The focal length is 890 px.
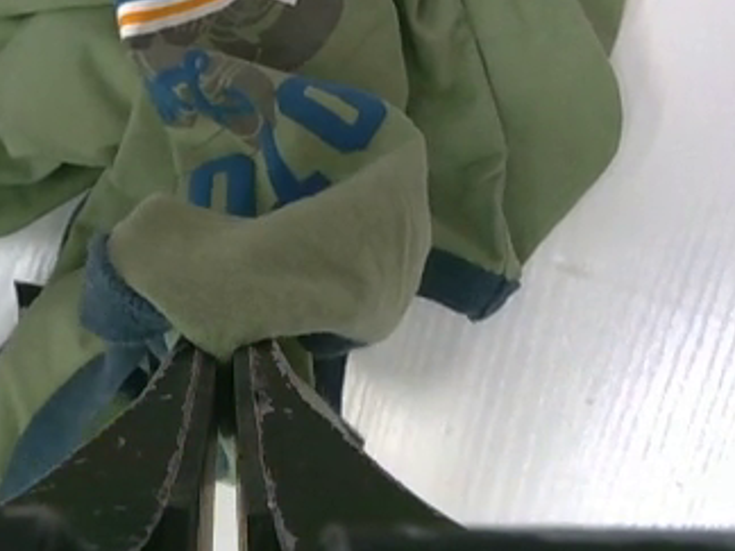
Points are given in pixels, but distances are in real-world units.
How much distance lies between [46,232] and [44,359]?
106 millimetres

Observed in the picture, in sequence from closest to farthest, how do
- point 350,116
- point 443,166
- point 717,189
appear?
point 350,116 → point 443,166 → point 717,189

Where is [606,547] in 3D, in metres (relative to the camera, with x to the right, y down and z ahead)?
(0.009, 0.010, 0.036)

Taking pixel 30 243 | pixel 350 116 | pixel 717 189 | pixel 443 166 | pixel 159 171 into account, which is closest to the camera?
pixel 350 116

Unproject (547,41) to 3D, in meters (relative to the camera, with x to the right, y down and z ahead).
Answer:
(0.058, -0.076, 0.293)

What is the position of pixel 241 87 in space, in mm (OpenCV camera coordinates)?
(-32, -48, 222)

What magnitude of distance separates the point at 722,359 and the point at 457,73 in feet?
0.427

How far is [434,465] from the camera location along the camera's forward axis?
12.99 inches

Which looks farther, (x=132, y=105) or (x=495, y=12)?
(x=495, y=12)

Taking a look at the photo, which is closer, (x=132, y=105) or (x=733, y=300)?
(x=132, y=105)

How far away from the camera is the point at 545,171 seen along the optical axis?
30.2cm

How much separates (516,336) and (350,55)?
120mm

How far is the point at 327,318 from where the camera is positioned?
15.0 centimetres

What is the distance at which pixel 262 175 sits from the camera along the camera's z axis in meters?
0.201

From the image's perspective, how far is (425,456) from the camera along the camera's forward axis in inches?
13.01

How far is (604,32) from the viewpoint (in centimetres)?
31.0

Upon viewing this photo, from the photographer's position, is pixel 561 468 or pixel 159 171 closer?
pixel 159 171

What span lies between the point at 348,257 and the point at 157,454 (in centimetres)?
7.7

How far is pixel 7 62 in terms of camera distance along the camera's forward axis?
27.7 cm

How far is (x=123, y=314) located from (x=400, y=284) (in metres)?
0.057

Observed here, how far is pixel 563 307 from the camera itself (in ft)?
1.056

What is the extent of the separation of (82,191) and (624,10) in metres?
0.202

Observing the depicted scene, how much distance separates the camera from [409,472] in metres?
0.331
